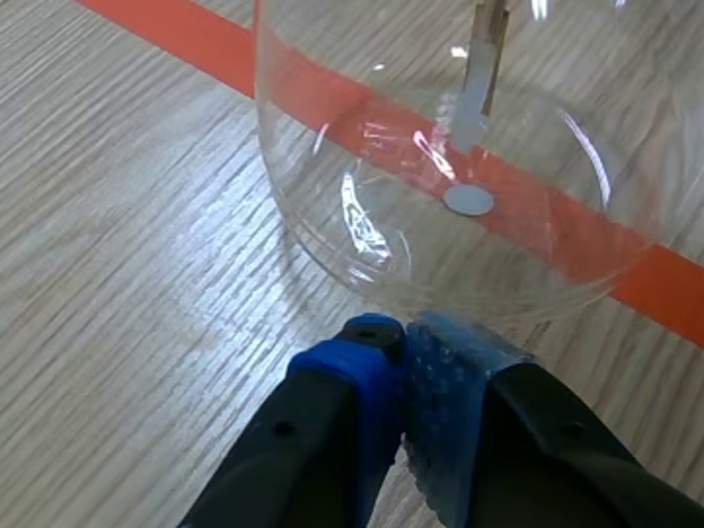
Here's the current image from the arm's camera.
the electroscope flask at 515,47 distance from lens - 8.6 inches
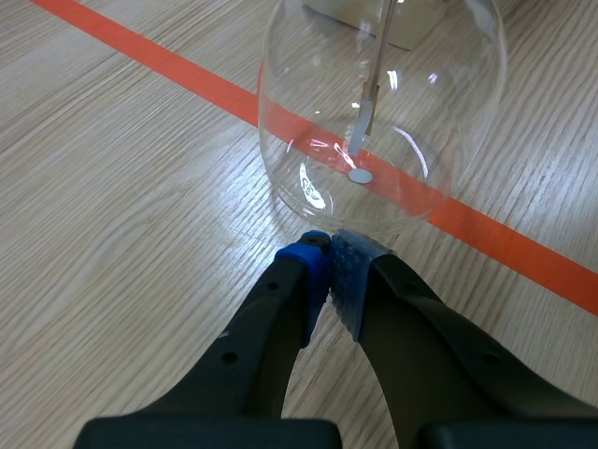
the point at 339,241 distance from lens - 4.7 inches
